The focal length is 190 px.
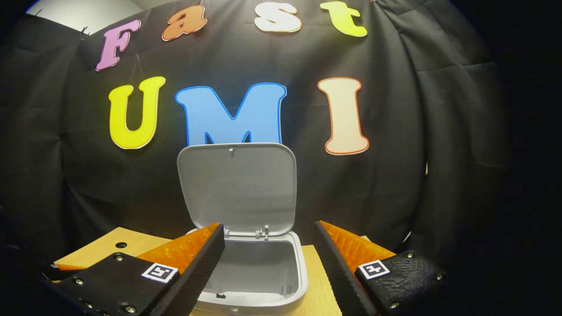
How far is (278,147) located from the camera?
273 mm

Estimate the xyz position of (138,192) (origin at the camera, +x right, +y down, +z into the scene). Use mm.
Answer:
(-530, 158, 535)

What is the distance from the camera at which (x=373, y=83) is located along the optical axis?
0.59 metres

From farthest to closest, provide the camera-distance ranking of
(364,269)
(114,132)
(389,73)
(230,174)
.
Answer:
(389,73) > (114,132) > (230,174) > (364,269)

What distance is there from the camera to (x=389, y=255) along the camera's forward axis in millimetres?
82

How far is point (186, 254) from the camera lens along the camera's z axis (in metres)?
0.09

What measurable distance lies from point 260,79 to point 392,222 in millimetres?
824

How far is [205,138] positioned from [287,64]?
37.7 cm

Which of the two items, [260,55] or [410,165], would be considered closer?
[260,55]

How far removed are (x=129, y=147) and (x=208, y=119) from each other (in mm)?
345

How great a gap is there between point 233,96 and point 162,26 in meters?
0.54

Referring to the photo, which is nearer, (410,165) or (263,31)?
(263,31)

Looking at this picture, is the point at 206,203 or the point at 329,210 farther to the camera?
the point at 329,210

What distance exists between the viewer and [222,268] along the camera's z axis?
0.34m

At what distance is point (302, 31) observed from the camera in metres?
0.53

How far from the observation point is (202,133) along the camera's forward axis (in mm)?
514

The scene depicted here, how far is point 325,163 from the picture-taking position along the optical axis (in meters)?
0.60

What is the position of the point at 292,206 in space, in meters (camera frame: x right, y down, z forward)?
(0.021, 0.093, 0.306)

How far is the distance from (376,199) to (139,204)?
92.4 cm

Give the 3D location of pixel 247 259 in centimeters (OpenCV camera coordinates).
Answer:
(-6.7, 24.5, 33.3)

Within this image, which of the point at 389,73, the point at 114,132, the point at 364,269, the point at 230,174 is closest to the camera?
the point at 364,269

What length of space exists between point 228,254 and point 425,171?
79.1 centimetres

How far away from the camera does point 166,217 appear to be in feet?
1.85
